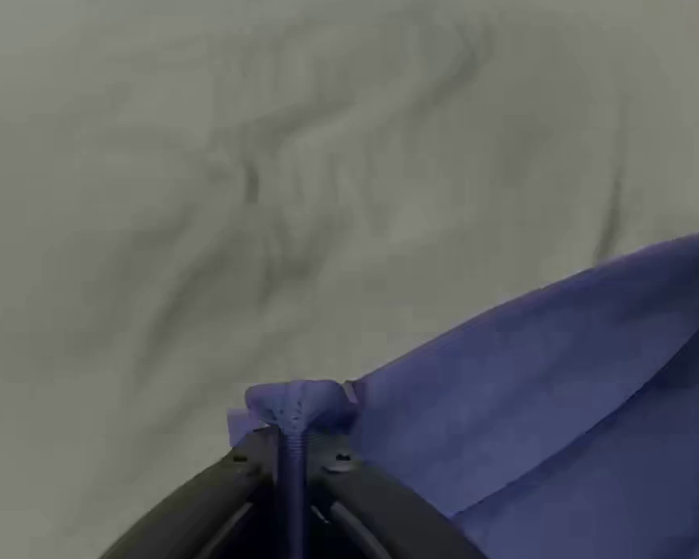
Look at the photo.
Work out how far pixel column 76, row 63 is from the camera's viewpoint. No need to be exact.
30 centimeters.
Between pixel column 63, row 152 and pixel column 325, row 20, which is nearer the lens?
Pixel column 63, row 152.
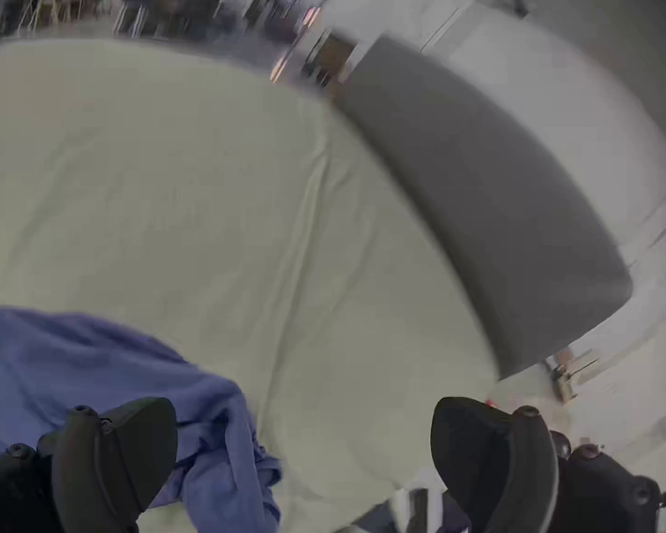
Work out how far pixel column 376, row 203 is from the camera's viewpoint. No need to be exact.
79 centimeters.
Between pixel column 253, row 295 and pixel column 164, row 358, which is nearer the lens?
Pixel column 164, row 358.
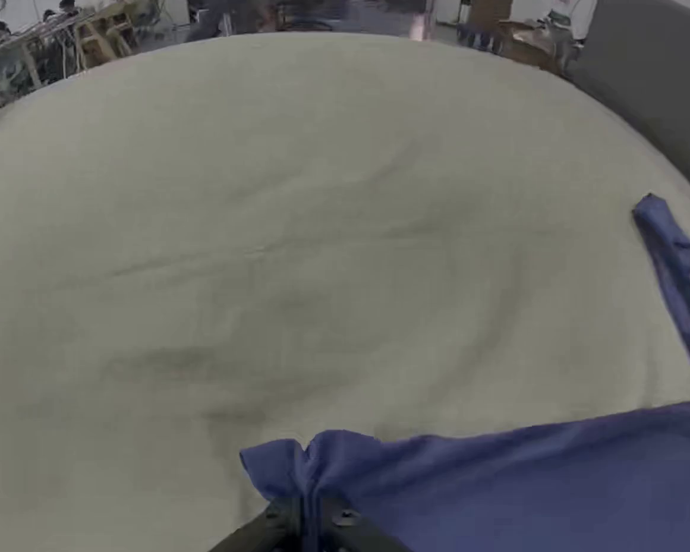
Work out how far pixel column 457, row 147 is from the camera's viewpoint. No need to be exact.
36 centimeters.
Between pixel column 100, row 122 and pixel column 132, row 138, which is nearer the lens?
Pixel column 132, row 138.
